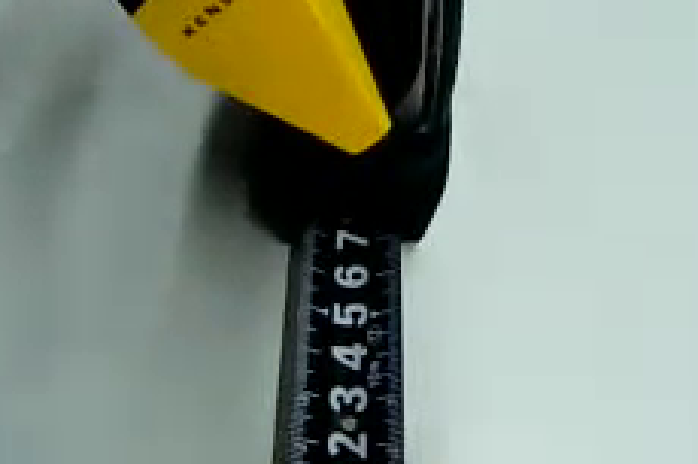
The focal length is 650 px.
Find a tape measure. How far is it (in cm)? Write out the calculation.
Pixel: (341, 401)
Endpoints: (280, 389), (402, 389)
Size in pixels = 402 - 280 = 122 px
Actual size ≈ 2.5 cm
Depth = focal length * actual size / size in pixels = 650 * 2.5 / 122 = 13.3 cm
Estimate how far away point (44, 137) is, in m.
0.192
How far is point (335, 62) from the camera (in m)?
0.108
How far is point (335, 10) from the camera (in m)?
0.111
